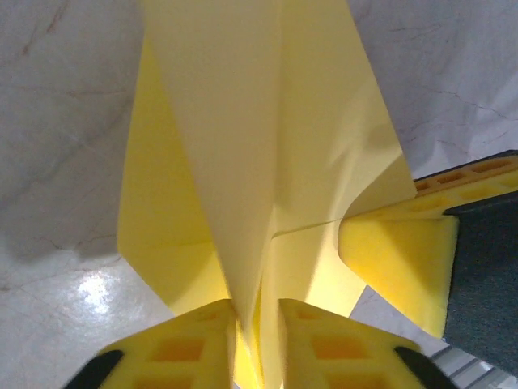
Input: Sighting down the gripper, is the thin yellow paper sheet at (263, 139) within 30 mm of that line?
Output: no
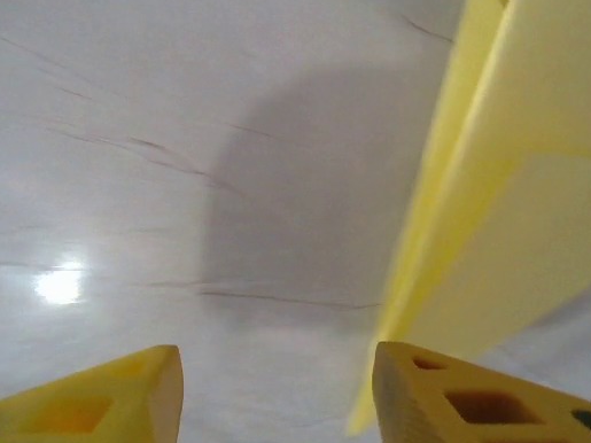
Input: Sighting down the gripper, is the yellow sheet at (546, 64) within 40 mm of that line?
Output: no
